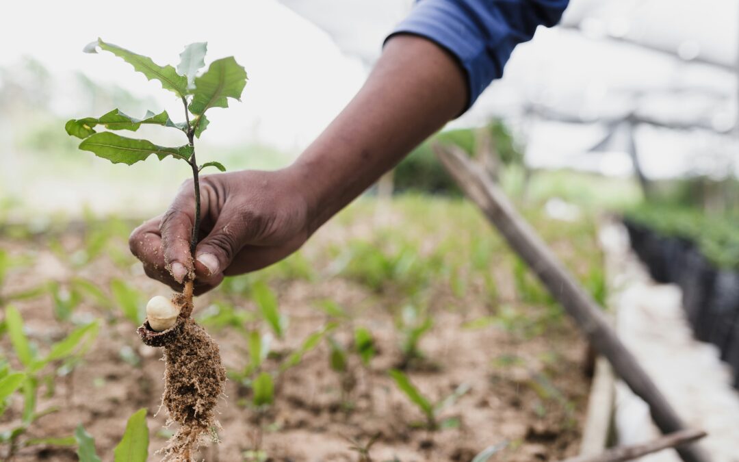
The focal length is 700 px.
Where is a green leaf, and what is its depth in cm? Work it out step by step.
Position in the image: (116, 122)
Edges: (64, 127), (176, 124)
Apparent size = √((176 − 64)² + (127 − 124)²) = 112 px
True size ≈ 7.2 cm
Distance from the camera = focal length × true size ÷ apparent size = 700 × 7.2 ÷ 112 = 45.0 cm
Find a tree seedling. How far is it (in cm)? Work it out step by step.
Position in the image: (183, 337)
Edges: (163, 68), (189, 458)
Apparent size = √((189 − 163)² + (458 − 68)²) = 391 px
True size ≈ 25.9 cm
Distance from the camera = focal length × true size ÷ apparent size = 700 × 25.9 ÷ 391 = 46.4 cm
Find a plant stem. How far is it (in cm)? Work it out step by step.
Position in the image: (194, 182)
Edges: (184, 98), (193, 276)
Apparent size = √((193 − 184)² + (276 − 98)²) = 178 px
True size ≈ 11.7 cm
Distance from the camera = focal length × true size ÷ apparent size = 700 × 11.7 ÷ 178 = 46.0 cm
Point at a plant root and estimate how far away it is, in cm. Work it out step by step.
Position in the image: (188, 379)
Edges: (185, 285), (193, 459)
Apparent size = √((193 − 185)² + (459 − 285)²) = 174 px
True size ≈ 12.3 cm
Distance from the camera = focal length × true size ÷ apparent size = 700 × 12.3 ÷ 174 = 49.5 cm
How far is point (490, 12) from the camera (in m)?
0.645
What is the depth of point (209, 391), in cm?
50.1
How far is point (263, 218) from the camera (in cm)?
52.1
